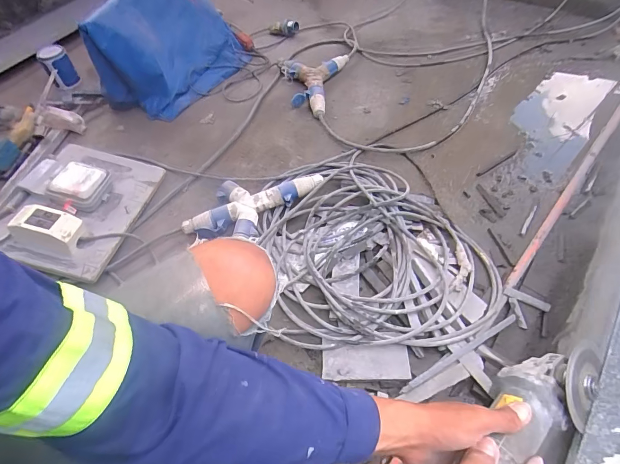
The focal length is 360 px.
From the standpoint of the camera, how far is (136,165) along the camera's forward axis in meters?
1.046

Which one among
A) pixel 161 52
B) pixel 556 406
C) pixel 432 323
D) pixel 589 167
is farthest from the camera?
pixel 161 52

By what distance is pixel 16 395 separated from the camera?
0.206 m

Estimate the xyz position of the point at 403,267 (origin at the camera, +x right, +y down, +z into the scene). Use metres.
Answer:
(0.200, 0.076, 0.788)

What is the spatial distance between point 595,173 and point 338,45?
3.209 ft

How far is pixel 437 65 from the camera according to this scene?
4.466 ft

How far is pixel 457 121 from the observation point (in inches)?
45.63

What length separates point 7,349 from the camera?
19.9cm

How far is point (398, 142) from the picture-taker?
1.099 m

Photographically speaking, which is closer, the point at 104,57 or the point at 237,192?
the point at 237,192

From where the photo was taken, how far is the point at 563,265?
844 mm

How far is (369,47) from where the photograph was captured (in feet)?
4.719

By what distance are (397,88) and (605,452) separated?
1149mm

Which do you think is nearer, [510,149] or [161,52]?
[510,149]

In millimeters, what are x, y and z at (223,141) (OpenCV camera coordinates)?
(-278, -289, 1151)

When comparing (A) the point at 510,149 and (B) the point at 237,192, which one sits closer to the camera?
(B) the point at 237,192

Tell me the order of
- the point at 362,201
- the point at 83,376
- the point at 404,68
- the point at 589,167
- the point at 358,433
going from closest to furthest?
the point at 83,376 < the point at 358,433 < the point at 362,201 < the point at 589,167 < the point at 404,68

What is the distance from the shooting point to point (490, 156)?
106.1cm

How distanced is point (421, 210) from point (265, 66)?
0.862 meters

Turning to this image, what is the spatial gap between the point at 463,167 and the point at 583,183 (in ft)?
0.960

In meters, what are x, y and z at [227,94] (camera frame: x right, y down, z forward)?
(-0.304, -0.505, 1.318)

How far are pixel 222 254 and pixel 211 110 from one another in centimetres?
105.8

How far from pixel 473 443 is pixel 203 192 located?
0.850m
